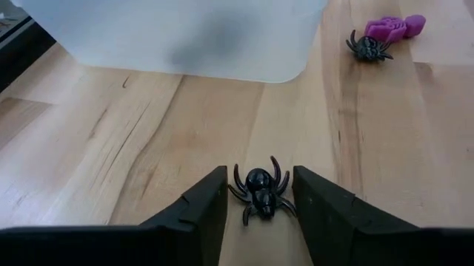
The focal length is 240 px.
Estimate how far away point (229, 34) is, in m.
0.12
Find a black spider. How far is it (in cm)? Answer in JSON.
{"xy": [261, 193], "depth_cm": 10.4}
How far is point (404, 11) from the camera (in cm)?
17.6
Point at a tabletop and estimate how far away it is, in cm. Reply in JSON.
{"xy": [133, 148], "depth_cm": 13.0}
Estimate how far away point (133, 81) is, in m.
0.16
